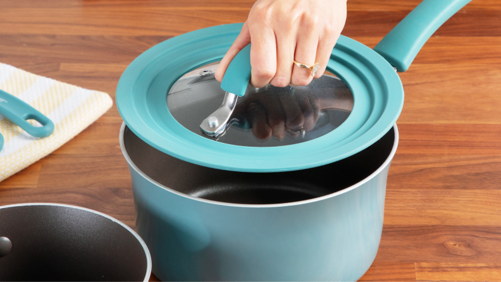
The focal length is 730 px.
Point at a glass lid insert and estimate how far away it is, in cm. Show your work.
Pixel: (262, 109)
Opposite edges: (167, 105), (349, 112)
Span in pixels = √((349 − 167)² + (112 − 105)²) = 182 px
Actual span ≈ 14.7 cm
Depth = focal length × actual span / span in pixels = 730 × 14.7 / 182 = 59.0 cm
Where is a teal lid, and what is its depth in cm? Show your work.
Pixel: (243, 157)
Opposite edges: (116, 99), (400, 112)
Span in pixels = √((400 − 116)² + (112 − 99)²) = 284 px
Actual span ≈ 22.1 cm
Depth = focal length × actual span / span in pixels = 730 × 22.1 / 284 = 56.8 cm
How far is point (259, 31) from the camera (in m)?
0.55
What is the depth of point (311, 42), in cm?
55.2
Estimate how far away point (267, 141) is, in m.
0.56
